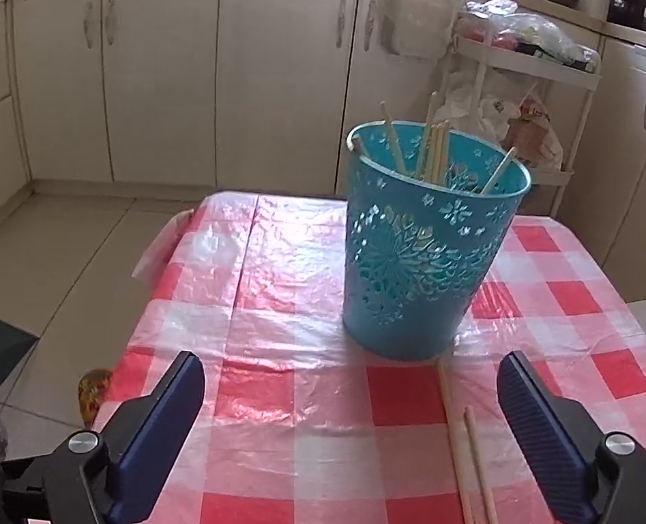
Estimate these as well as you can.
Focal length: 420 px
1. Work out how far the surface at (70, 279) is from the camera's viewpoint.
98.9 centimeters.
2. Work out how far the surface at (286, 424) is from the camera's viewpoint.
27.2 centimeters.
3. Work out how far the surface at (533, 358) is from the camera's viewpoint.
33.4 centimeters.
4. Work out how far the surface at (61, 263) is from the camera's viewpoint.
103.5 centimeters.
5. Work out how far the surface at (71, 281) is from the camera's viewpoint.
98.5 centimeters.
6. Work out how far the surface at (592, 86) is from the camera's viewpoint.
81.0 centimeters.
